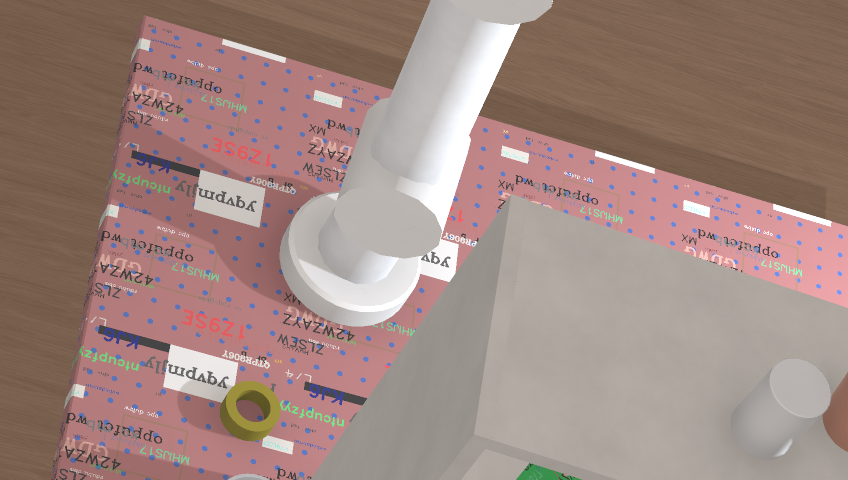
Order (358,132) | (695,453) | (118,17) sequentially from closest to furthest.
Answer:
(695,453), (358,132), (118,17)

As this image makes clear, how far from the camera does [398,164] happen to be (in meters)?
2.646

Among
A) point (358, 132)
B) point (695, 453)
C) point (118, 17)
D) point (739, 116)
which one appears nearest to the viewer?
point (695, 453)

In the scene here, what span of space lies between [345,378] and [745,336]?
56.7 centimetres

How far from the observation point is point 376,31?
163.47 inches

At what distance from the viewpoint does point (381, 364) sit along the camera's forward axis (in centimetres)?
280.3

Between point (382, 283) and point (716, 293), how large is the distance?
1.797ft

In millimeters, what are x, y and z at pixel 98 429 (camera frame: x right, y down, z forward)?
(-282, 164, 2666)

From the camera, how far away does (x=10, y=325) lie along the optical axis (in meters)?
3.719

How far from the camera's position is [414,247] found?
2.703m

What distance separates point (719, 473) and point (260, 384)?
23.86 inches

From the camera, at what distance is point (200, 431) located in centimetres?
270.1

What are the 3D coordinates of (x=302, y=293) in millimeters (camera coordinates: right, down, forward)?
(-110, 49, 2794)

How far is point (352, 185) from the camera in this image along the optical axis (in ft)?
8.739

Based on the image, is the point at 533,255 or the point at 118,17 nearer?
the point at 533,255

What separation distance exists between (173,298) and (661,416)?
0.656 metres

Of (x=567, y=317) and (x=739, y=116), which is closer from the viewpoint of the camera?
(x=567, y=317)

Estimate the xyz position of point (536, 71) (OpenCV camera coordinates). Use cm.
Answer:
(15.4, -23.1, 421.4)

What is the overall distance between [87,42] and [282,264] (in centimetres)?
123.5

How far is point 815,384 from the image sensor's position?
7.294 feet

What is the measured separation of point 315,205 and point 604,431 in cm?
66.8

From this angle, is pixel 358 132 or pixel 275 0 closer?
pixel 358 132

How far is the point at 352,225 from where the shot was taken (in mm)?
2701
